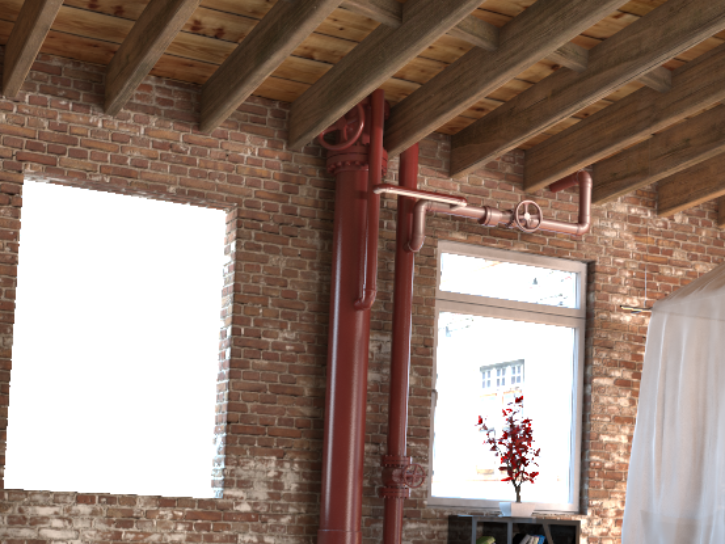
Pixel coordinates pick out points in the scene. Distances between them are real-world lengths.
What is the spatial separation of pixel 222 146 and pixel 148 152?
47 cm

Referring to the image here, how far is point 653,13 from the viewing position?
245 inches

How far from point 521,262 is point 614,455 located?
4.99 feet

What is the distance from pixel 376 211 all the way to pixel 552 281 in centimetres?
179

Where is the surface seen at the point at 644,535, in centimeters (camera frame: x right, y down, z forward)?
(161, 149, 650)

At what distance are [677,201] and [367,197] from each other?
2.62 m

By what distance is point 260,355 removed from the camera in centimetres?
709

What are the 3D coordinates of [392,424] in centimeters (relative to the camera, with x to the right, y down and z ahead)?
(19, 95, 717)

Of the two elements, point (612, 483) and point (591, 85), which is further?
point (612, 483)

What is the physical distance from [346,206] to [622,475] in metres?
2.84

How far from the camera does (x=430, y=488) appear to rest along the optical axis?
7.56m

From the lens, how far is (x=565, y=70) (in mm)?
6872

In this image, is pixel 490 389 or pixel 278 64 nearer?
pixel 278 64

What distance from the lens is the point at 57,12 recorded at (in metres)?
5.71

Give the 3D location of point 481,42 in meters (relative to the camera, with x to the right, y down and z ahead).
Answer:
(0.62, -1.20, 6.38)

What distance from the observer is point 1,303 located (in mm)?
6451

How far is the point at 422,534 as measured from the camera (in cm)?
739

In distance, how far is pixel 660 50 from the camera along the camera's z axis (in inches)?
242

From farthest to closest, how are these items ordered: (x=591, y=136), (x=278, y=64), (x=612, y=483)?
(x=612, y=483)
(x=591, y=136)
(x=278, y=64)

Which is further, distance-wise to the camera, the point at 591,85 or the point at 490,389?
the point at 490,389

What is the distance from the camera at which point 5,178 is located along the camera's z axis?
6.59 m

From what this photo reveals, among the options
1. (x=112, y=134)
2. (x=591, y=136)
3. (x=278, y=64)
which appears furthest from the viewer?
(x=591, y=136)

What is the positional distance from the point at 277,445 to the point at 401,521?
91cm
